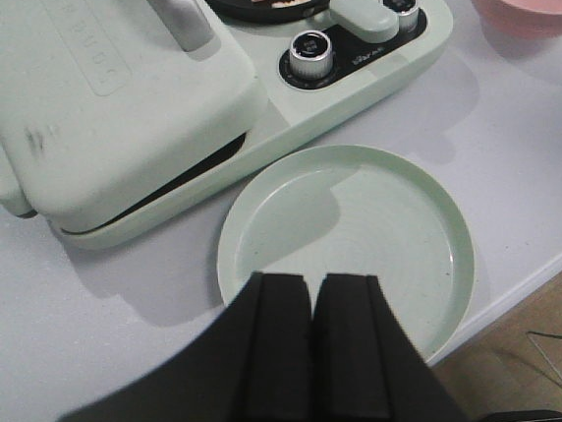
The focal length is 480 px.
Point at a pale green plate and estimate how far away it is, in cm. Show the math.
Location: (332, 209)
Endpoints: (233, 206), (473, 274)
Span in the image = √((473 - 233)² + (274 - 206)²) = 249 px
Real span ≈ 18.2 cm
Depth = focal length × real span / span in the image = 480 × 18.2 / 249 = 35.1 cm
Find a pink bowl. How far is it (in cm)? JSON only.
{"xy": [523, 10], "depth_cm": 40.8}
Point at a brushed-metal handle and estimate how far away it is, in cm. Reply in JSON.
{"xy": [173, 2], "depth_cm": 28.7}
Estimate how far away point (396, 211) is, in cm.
37.6
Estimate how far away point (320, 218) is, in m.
0.38
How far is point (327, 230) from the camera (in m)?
0.37
